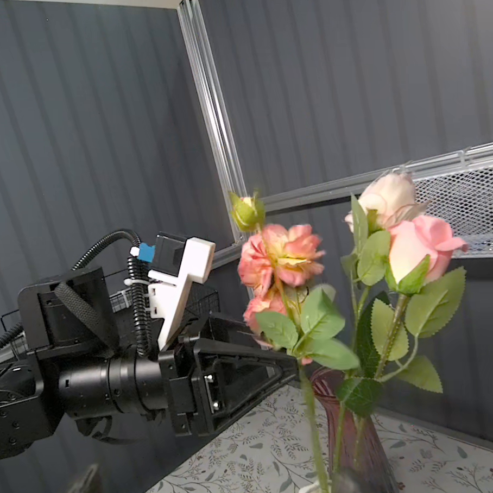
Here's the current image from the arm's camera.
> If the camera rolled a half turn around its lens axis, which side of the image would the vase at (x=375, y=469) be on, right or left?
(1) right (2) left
(2) left
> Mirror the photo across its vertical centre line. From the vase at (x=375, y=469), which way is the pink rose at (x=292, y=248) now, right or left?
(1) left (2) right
(2) right
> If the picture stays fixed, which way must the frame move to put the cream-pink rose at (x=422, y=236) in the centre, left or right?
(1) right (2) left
(1) right
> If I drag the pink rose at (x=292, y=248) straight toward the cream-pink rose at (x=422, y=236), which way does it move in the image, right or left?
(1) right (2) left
(1) right
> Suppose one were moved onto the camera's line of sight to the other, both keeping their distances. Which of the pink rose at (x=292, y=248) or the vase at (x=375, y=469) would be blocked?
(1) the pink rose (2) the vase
(2) the vase
